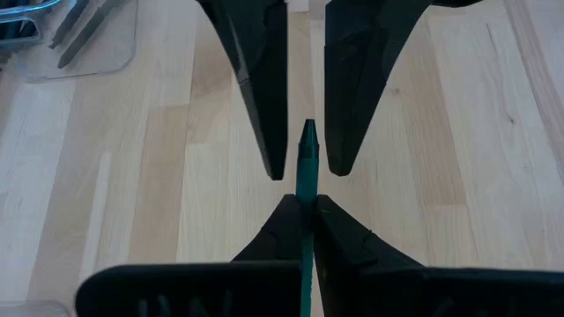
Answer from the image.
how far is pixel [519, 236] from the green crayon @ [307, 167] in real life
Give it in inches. 10.7 inches.
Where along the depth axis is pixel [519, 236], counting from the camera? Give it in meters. 0.263 meters.
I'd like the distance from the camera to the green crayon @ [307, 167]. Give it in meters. 0.104 meters.
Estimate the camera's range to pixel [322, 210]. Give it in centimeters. 8.9 centimeters.
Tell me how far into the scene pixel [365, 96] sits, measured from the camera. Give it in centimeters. 10.3 centimeters.
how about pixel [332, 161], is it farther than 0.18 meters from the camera Nope.
